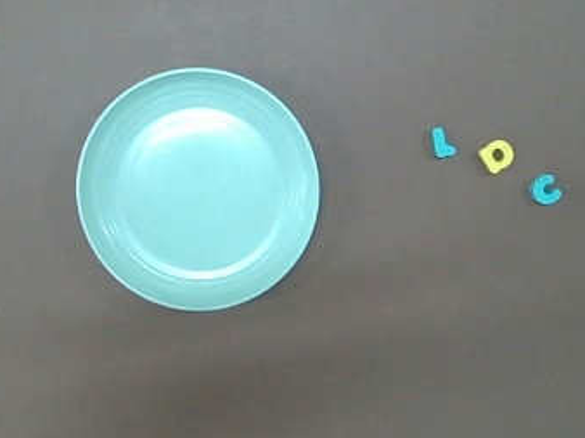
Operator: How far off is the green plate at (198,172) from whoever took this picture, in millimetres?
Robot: About 561 millimetres.
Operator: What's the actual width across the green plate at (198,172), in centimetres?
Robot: Just about 19.7 centimetres.
